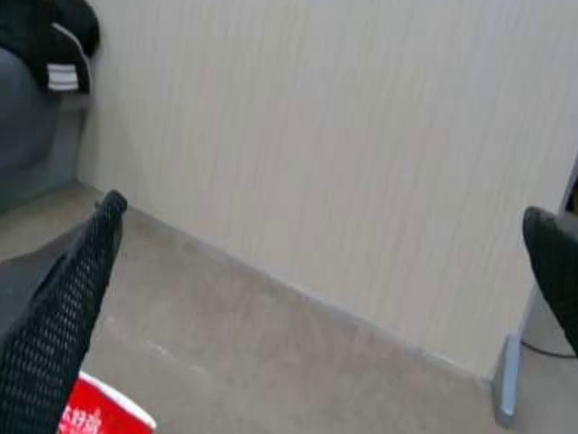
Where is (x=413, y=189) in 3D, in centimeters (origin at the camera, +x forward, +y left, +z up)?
(107.7, -28.5, 4.7)

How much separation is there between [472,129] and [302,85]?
384 millimetres

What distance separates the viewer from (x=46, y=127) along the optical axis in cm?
108.7

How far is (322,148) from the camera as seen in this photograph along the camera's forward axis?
111.5 centimetres

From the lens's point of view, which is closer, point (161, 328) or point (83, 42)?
point (161, 328)

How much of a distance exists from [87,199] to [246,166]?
442 mm

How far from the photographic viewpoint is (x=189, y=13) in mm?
1140

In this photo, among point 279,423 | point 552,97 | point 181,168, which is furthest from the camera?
point 181,168

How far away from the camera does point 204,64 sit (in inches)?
45.41

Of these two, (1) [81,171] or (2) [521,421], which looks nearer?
(2) [521,421]

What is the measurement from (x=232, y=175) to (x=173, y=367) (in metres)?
0.454

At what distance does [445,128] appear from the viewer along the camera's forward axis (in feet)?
3.412

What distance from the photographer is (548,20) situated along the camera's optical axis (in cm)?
95.9

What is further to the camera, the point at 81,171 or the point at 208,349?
the point at 81,171

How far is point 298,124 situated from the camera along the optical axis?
1.119m

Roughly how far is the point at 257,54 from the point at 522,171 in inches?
24.58

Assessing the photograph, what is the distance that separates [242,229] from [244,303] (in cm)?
18.5

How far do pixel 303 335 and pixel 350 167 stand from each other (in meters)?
0.312

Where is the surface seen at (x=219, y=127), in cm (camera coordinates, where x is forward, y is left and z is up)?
(116.9, 17.1, 16.4)

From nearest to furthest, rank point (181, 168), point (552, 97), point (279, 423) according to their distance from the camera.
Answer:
point (279, 423)
point (552, 97)
point (181, 168)

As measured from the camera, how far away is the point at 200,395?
0.788m

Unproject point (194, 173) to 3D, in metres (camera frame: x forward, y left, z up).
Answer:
(1.207, 0.240, 0.082)

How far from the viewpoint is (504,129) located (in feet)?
3.318
